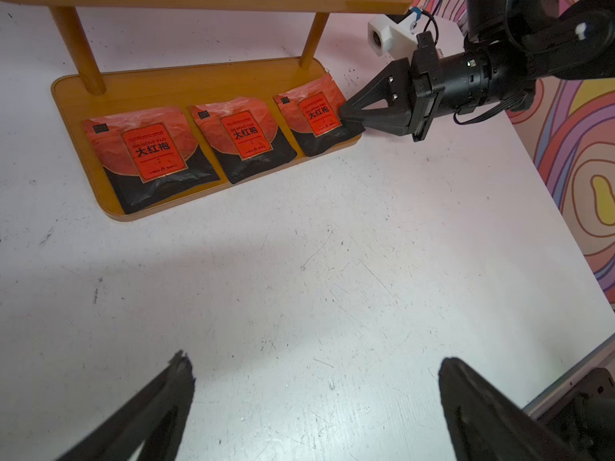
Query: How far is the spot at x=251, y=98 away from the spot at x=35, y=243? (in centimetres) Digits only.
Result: 22
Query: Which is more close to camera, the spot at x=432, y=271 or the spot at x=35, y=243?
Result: spot at x=35, y=243
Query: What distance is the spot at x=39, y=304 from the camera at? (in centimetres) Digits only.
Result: 18
